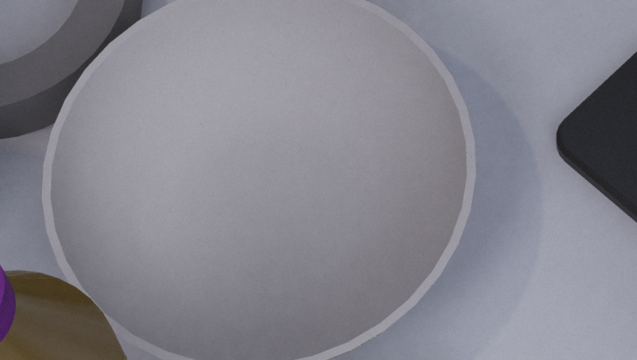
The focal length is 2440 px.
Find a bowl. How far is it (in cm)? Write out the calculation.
Position in the image: (259, 178)
Edge pixels: (43, 180), (475, 180)
Size in the image = 475 - 43 = 432 px
True size ≈ 14.6 cm
Distance from the camera = focal length · true size / size in the image = 2440 · 14.6 / 432 = 82.5 cm
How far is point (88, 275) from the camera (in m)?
0.82
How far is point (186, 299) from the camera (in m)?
0.84
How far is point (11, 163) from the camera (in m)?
0.88
